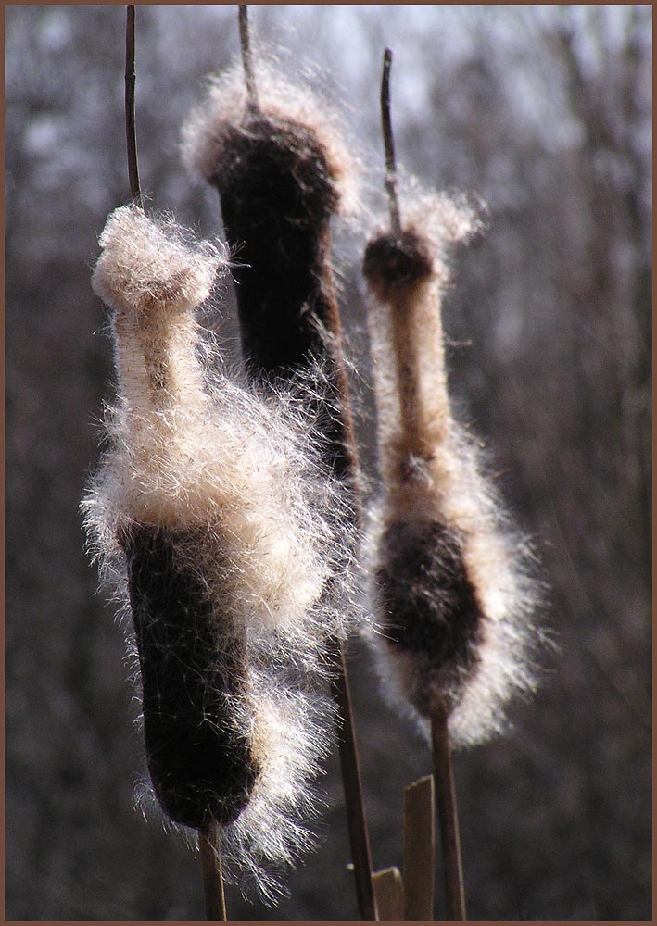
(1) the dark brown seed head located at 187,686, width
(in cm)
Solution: approximately 2.3 cm
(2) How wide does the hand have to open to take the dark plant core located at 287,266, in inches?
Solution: approximately 1.0 in
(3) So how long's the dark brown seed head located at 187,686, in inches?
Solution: approximately 2.6 in
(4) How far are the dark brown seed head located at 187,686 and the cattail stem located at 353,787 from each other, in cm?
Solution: approximately 7.0 cm
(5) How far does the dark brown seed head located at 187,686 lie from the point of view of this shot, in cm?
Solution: approximately 27.2 cm
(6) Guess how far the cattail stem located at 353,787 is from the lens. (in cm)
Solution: approximately 32.1 cm
